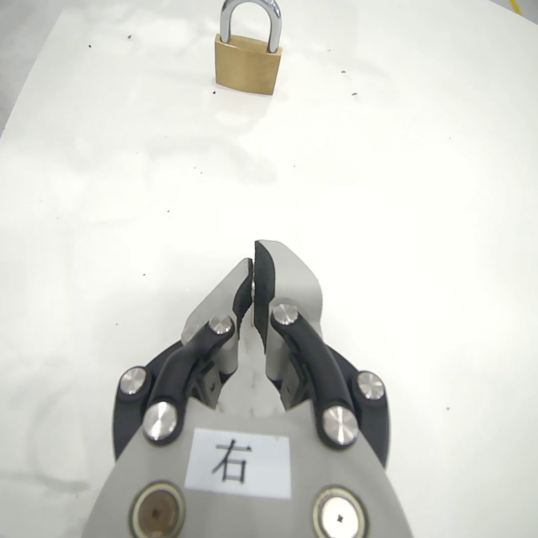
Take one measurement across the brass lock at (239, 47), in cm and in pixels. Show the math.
Actual size ≈ 4.6 cm
Endpoints: (214, 47), (281, 47)
Size in the image = 281 − 214 = 67 px
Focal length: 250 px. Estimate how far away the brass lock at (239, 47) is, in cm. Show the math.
Distance from the camera = focal length × actual size / size in the image = 250 × 4.6 / 67 = 17.2 cm
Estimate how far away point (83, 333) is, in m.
0.134
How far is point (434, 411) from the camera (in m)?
0.137
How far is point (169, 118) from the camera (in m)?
0.172
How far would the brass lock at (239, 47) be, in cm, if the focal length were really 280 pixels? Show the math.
Distance from the camera = focal length × actual size / size in the image = 280 × 4.6 / 67 = 19.2 cm
